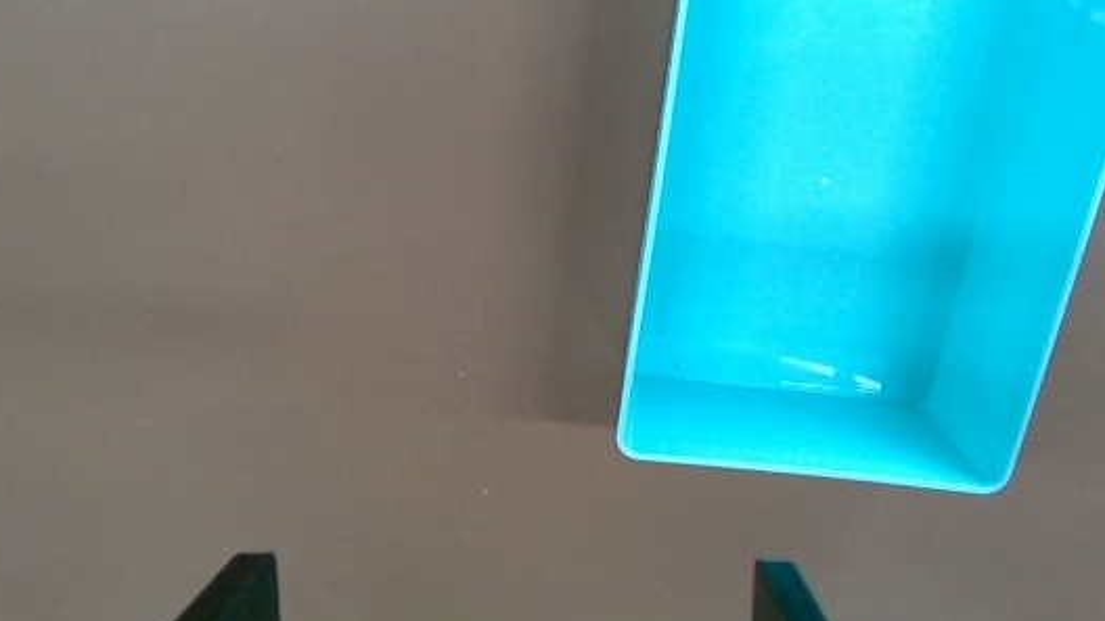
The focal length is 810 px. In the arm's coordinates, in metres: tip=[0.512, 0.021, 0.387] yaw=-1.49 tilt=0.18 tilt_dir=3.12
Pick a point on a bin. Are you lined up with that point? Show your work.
Bin: at (1074, 197)
Going straight down, the gripper lands at: (563, 203)
Gap right in the image ≈ 0.278 m
Gap up in the image ≈ 0.021 m
Image right, in the arm's axes = (cos(yaw), sin(yaw)) = (cos(-1.49), sin(-1.49)) = (0.081, -0.997)
Image up, in the arm's axes = (-sin(yaw), cos(yaw)) = (0.997, 0.081)
Move = gap right * image right + gap up * image up = 0.278 * (0.081, -0.997) + 0.021 * (0.997, 0.081) = (0.043, -0.275) m
New position = tip + move = (0.512, 0.021) + (0.043, -0.275) = (0.555, -0.254) m
Length of the move = sqrt(0.043^2 + (-0.275)^2) = 0.278 m
Lined up (within 0.02 m)? 0.278 >= 0.02, so no
